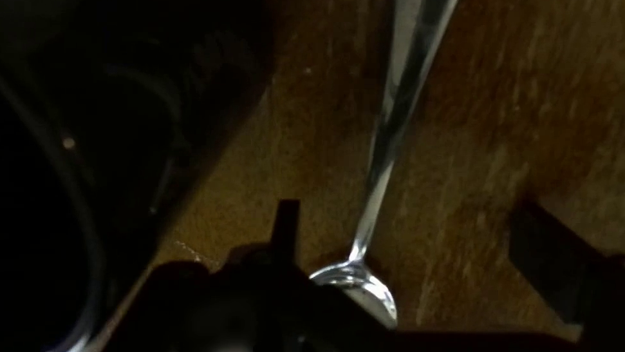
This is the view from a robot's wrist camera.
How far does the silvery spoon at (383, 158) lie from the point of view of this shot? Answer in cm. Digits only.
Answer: 15.7
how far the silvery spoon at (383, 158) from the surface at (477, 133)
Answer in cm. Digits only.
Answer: 3.1
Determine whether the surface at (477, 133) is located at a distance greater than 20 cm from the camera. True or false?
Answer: false
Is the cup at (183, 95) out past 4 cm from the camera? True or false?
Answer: true
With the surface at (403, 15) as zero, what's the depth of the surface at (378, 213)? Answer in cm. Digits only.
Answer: 3.7
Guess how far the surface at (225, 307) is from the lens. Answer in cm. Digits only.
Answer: 11.3
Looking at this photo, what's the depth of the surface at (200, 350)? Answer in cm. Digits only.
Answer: 11.2
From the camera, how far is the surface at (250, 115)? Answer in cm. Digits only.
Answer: 15.6
